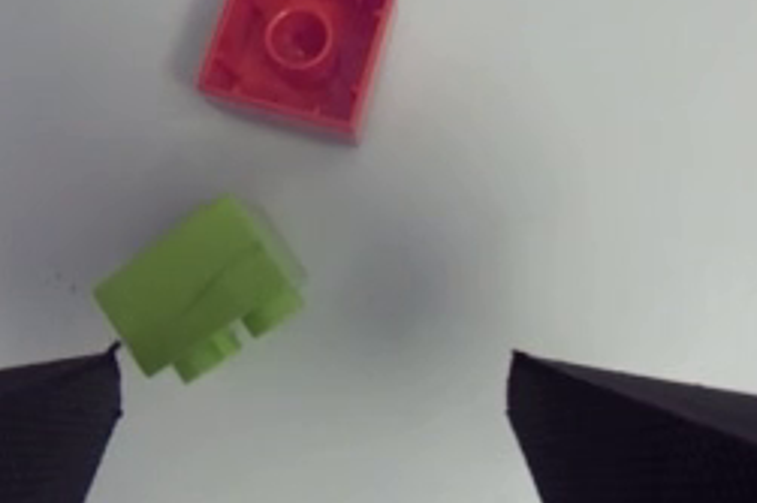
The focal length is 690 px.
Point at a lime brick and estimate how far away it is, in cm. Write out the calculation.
Position in the image: (206, 284)
Edge pixels: (164, 233), (239, 346)
Apparent size = sqrt((239 - 164)**2 + (346 - 233)**2) = 136 px
Physical size ~ 2.5 cm
Distance from the camera = focal length * physical size / apparent size = 690 * 2.5 / 136 = 12.7 cm
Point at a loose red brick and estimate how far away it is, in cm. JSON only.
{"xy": [300, 37], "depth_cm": 13.9}
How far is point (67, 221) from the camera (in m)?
0.15
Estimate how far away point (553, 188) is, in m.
0.14
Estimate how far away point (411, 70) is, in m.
0.15
